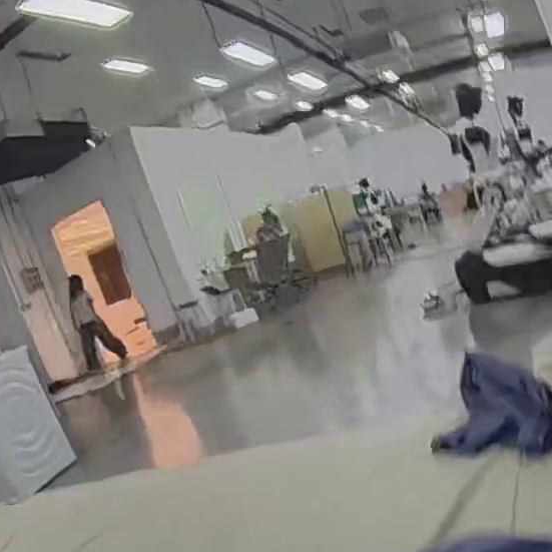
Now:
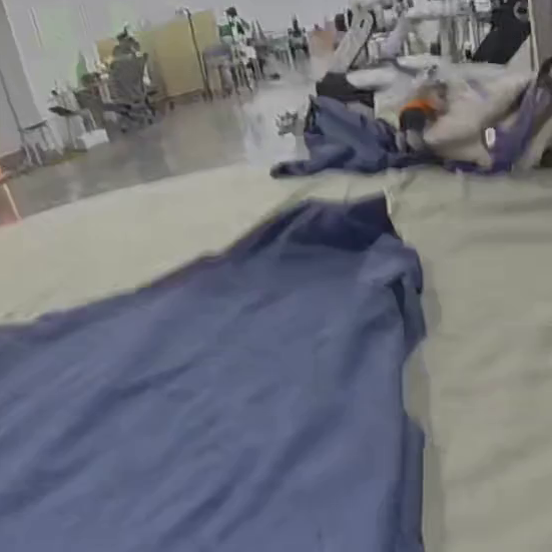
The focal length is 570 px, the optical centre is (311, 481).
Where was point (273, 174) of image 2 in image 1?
[434, 449]
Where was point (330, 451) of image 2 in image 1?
out of view
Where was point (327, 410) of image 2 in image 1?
out of view
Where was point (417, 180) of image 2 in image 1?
out of view
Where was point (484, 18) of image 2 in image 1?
out of view
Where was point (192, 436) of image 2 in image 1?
out of view
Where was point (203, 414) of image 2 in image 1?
out of view
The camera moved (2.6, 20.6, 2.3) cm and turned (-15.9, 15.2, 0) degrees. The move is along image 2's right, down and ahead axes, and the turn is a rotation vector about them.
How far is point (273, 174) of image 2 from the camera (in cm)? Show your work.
In image 1: (434, 449)
Lens distortion: too large to triangulate
Depth ≈ 87.0 cm
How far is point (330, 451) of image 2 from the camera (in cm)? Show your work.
In image 1: out of view, so can't triangulate
Depth ≈ 31.6 cm
